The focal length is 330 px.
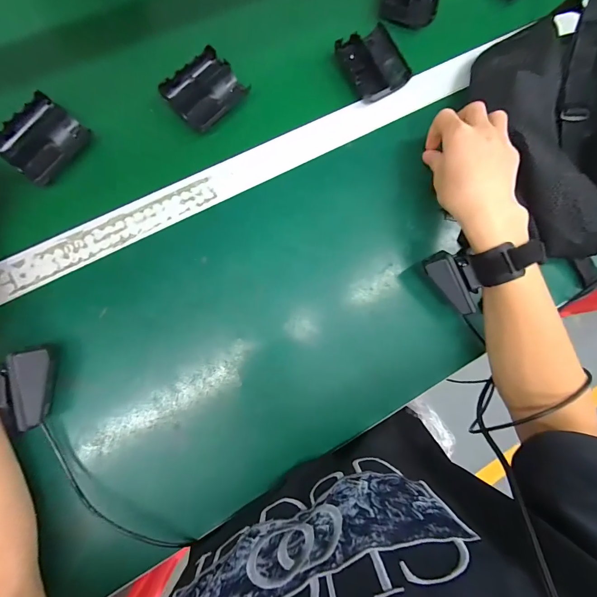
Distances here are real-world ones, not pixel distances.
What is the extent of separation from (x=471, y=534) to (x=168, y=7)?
575mm

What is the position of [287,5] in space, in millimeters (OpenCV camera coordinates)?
(-14, -378, 422)

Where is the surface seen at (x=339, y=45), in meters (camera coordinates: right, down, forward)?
(0.049, -0.300, 0.388)

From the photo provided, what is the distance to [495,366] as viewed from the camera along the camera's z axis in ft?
1.112

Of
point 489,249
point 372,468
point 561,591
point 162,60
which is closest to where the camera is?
point 561,591

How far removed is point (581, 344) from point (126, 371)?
6.282 feet

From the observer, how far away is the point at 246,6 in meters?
0.405

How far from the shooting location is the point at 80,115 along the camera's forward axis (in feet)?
1.144

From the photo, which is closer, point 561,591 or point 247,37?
point 561,591

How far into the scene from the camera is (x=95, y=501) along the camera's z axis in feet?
0.993

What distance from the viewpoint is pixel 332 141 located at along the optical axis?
1.280ft

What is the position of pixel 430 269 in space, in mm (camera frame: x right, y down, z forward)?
(141, -31, 348)

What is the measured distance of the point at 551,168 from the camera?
367mm

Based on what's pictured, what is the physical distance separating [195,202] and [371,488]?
32.4cm

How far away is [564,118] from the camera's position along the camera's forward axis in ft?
1.360

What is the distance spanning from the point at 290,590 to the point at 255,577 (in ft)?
0.093

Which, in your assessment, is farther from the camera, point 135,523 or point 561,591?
point 135,523

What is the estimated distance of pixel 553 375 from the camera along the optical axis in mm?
298

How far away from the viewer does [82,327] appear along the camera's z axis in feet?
1.081

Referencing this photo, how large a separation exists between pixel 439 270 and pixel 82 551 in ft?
1.461

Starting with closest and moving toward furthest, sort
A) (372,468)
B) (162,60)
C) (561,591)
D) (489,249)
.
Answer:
1. (561,591)
2. (372,468)
3. (489,249)
4. (162,60)

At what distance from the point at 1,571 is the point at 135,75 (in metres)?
0.483
